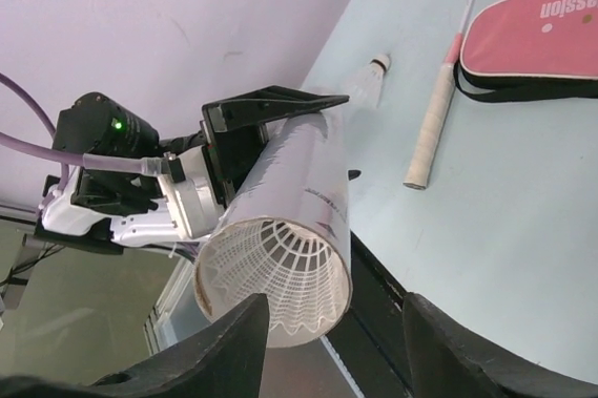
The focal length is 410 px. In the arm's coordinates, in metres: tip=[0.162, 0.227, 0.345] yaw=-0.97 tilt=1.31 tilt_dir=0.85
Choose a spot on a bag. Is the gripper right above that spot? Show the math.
Bag: pixel (531, 49)
Where the gripper would land: (583, 351)
Gap right in the image ≈ 0.012 m (as if seen from straight overhead; perspective puts the point's pixel left of the landing spot)
Gap up in the image ≈ 0.325 m
Image right, in the arm's axes = (cos(yaw), sin(yaw)) = (cos(-0.97), sin(-0.97)) = (0.565, -0.825)
Image up, in the arm's axes = (-sin(yaw), cos(yaw)) = (0.825, 0.565)
Move = gap right * image right + gap up * image up = 0.012 * (0.565, -0.825) + 0.325 * (0.825, 0.565) = (0.275, 0.174) m
Goal = tip + move = (0.162, 0.227) + (0.275, 0.174) = (0.437, 0.401) m
Length of the move = sqrt(0.275^2 + 0.174^2) = 0.325 m
Lined up (within 0.02 m)? 0.325 >= 0.02, so no
